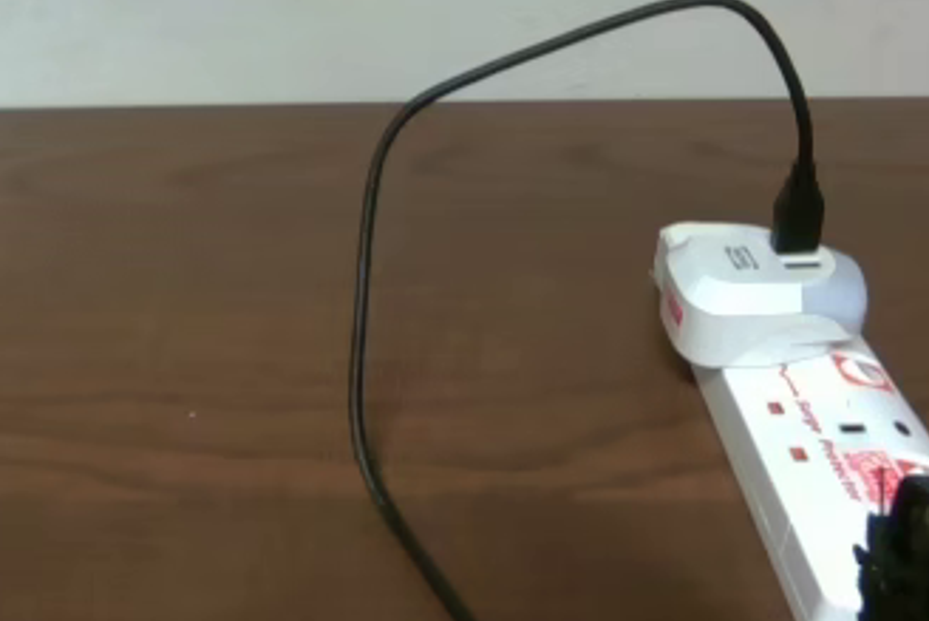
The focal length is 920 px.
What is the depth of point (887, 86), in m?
0.60
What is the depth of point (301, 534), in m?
0.30
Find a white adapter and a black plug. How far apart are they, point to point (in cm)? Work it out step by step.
White adapter: at (760, 310), depth ~ 32.7 cm
Black plug: at (797, 214), depth ~ 33.7 cm
Gap across the image ~ 3.9 cm
Depth gap = 33.7 - 32.7 = 1.0 cm
Total distance = sqrt(gap across the image**2 + depth gap**2) = sqrt(3.9**2 + 1.0**2) = 4.0 cm
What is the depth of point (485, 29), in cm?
58.8
